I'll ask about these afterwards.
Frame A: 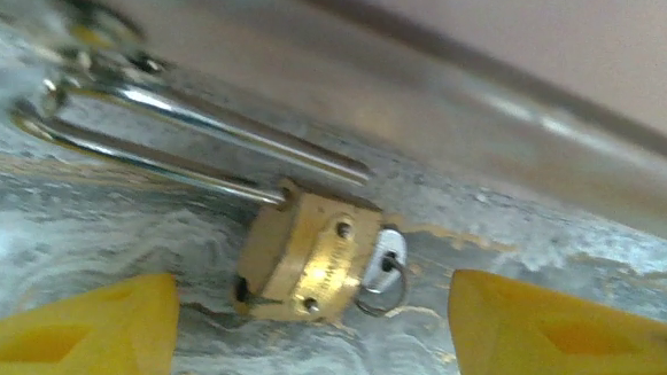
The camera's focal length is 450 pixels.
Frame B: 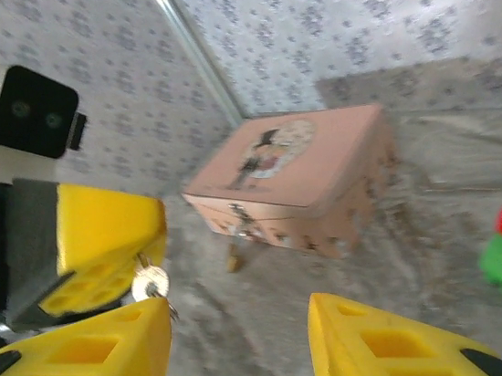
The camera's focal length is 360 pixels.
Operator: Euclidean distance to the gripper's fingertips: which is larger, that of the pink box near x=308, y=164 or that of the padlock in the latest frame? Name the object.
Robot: The padlock.
